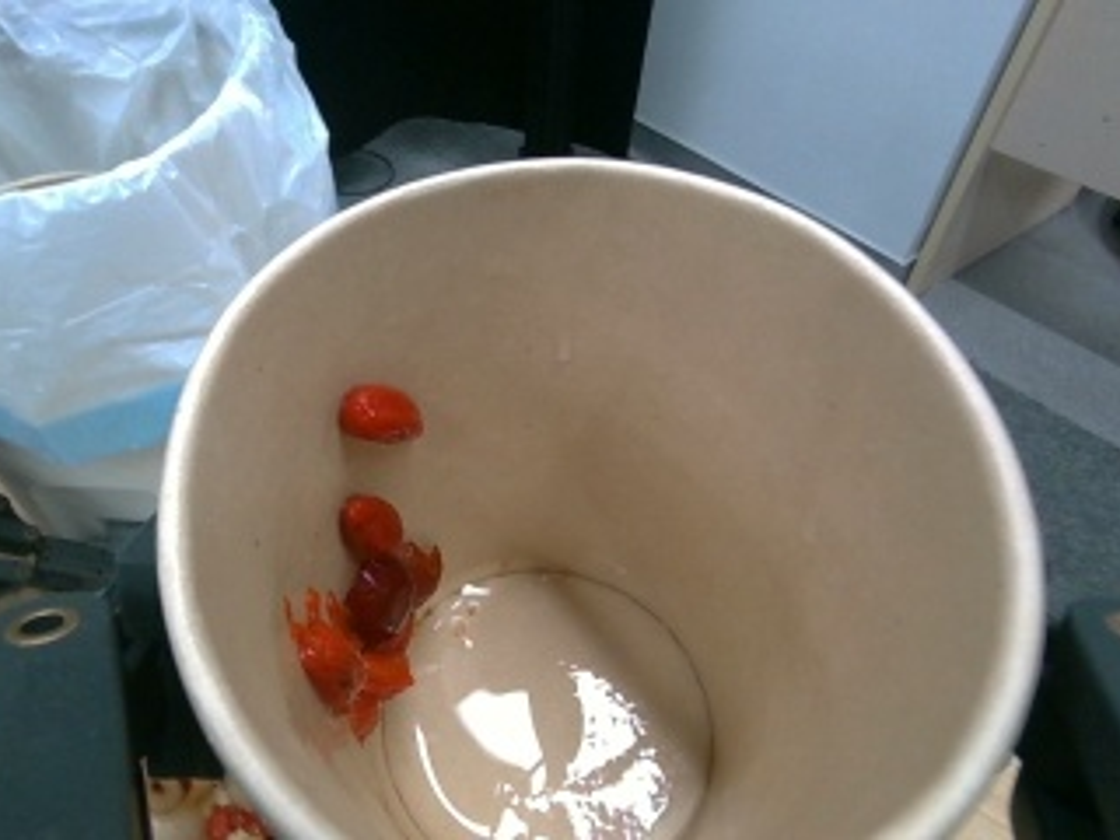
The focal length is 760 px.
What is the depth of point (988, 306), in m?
1.476
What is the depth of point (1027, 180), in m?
1.468
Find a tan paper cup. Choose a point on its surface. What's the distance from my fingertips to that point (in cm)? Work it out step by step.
Where the fingertips would meet: pixel (530, 463), depth ≈ 11.2 cm
Tan paper cup: pixel (705, 481), depth ≈ 12.3 cm
Forward = object depth − fingertip depth = 12.3 − 11.2 = 1.1 cm
Right of the fingertips ≈ 2.9 cm
Down from the fingertips ≈ 0.3 cm
Total distance = √(forward² + right² + down²) = √(1.1² + 2.9² + 0.3²) = 3.1 cm
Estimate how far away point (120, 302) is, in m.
0.284
